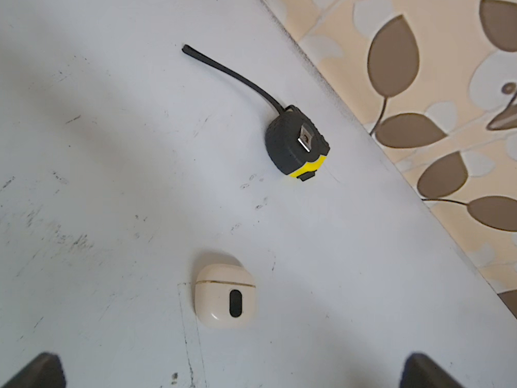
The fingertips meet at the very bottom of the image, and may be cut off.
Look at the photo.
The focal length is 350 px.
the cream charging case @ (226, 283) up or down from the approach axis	Down.
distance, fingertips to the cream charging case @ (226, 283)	176 mm.
